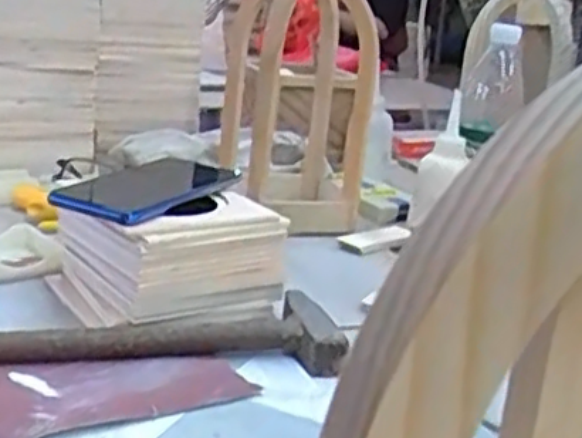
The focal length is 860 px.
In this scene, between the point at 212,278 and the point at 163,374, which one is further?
the point at 212,278

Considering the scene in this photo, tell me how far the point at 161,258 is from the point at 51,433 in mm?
147

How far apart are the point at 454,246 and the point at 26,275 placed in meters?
0.603

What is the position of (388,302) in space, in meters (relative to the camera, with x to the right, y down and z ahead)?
(0.013, 0.011, 0.117)

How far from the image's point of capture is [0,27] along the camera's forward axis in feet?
2.935

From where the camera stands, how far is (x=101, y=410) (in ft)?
1.568

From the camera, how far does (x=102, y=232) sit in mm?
587

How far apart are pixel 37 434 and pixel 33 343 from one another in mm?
89

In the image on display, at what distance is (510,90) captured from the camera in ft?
3.013

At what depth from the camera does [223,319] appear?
585 millimetres

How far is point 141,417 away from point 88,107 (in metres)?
0.537

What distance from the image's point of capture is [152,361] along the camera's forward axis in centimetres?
54.0

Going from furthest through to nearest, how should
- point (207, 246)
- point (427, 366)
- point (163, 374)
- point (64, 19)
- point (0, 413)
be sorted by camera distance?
point (64, 19), point (207, 246), point (163, 374), point (0, 413), point (427, 366)

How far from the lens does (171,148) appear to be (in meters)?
0.912

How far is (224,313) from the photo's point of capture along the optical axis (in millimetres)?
600

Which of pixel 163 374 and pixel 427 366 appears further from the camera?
pixel 163 374

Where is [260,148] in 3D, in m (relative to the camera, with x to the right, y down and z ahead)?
(-0.029, -0.067, 0.817)

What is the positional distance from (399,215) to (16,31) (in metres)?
0.460

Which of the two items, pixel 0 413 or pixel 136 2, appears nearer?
pixel 0 413

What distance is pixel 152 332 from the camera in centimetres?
55.1

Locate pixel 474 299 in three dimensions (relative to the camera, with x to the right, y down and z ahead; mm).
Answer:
(22, 10, 107)

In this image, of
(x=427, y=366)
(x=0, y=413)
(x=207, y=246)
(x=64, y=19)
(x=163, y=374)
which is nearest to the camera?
(x=427, y=366)

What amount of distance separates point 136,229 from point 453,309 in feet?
1.532
